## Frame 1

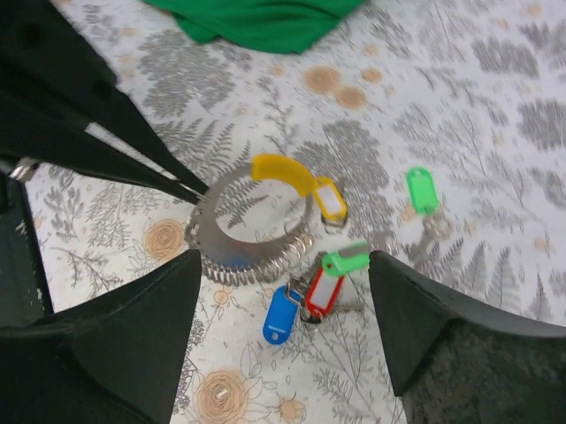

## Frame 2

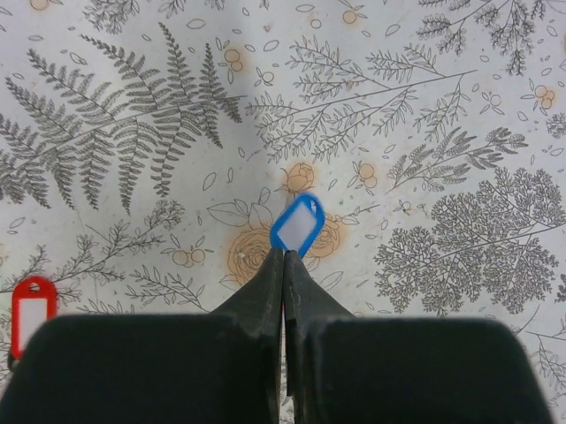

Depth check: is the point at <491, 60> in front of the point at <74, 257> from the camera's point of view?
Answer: no
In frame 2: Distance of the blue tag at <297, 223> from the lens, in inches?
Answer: around 8.5 inches
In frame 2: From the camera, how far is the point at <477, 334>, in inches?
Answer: around 1.3 inches
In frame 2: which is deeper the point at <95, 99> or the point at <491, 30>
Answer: the point at <491, 30>
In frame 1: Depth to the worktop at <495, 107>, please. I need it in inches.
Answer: around 13.6 inches
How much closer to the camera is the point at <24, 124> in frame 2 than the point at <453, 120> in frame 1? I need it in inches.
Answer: 6.1 inches
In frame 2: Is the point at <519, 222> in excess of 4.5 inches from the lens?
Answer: yes
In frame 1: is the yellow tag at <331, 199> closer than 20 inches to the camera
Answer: yes
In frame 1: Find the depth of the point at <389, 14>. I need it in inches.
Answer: around 16.2 inches
